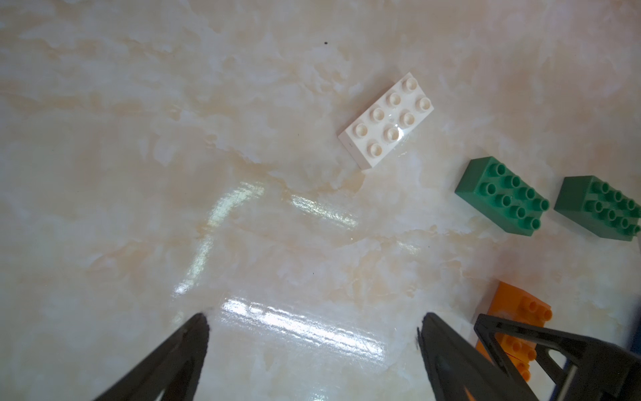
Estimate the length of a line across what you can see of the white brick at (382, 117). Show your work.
True size ≈ 3.0 cm
Endpoints: (371, 104), (401, 138)
Size in the image = √((401 - 371)² + (138 - 104)²) = 45 px
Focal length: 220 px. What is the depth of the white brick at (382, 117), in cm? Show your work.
Depth = focal length · true size / size in the image = 220 · 3.0 / 45 = 14.7 cm
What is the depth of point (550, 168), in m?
0.205
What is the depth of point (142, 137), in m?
0.149
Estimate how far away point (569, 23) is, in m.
0.207
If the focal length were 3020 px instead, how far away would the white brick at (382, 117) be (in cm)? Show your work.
Depth = focal length · true size / size in the image = 3020 · 3.0 / 45 = 201.3 cm
